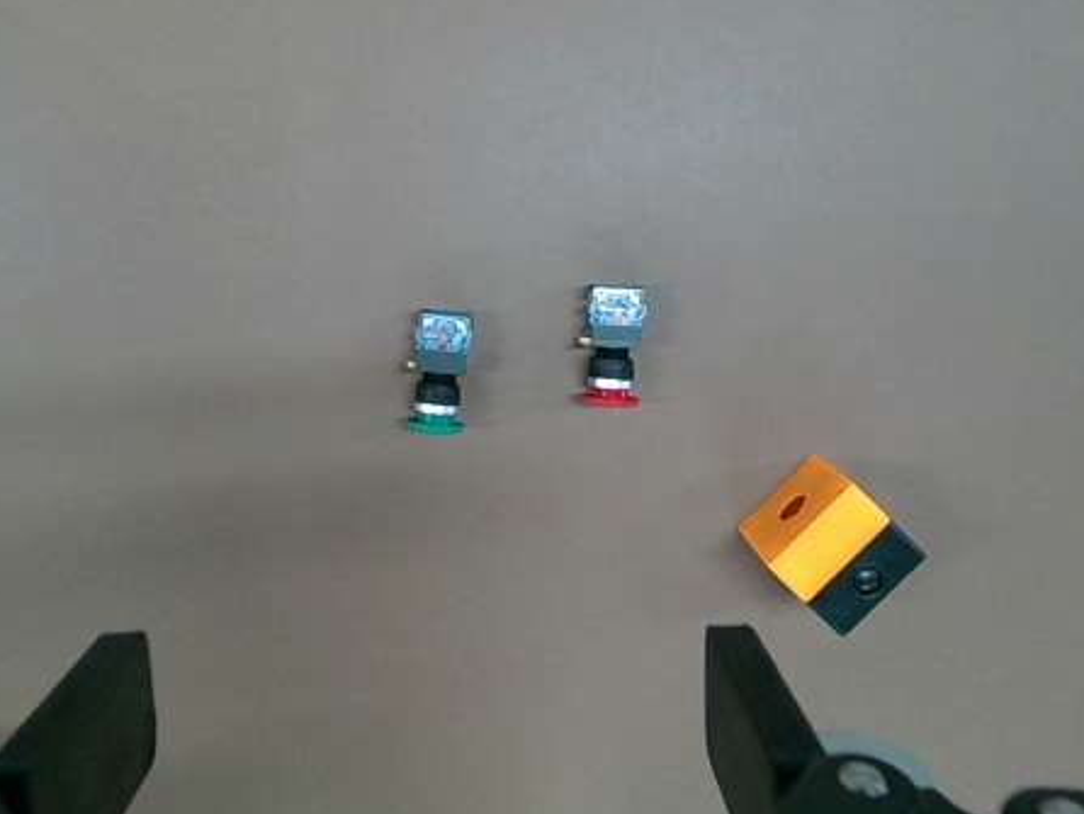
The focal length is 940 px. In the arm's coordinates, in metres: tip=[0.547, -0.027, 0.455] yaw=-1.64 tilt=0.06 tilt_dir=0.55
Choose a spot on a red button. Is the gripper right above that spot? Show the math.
Red button: at (616, 346)
Where the gripper would land: (494, 346)
Offset right in the picture ≈ 0.078 m
Offset up in the picture ≈ 0.002 m
Picture right, in the arm's axes = (cos(yaw), sin(yaw)) = (cos(-1.64), sin(-1.64)) = (-0.069, -0.998)
Picture up, in the arm's axes = (-sin(yaw), cos(yaw)) = (0.998, -0.069)
Move = offset right × picture right + offset up × picture up = 0.078 × (-0.069, -0.998) + 0.002 × (0.998, -0.069) = (-0.003, -0.078) m
Target = tip + move = (0.547, -0.027) + (-0.003, -0.078) = (0.544, -0.105) m
Length of the move = √((-0.003)² + (-0.078)²) = 0.078 m
Lined up (within 0.02 m)? 0.078 ≥ 0.02, so no
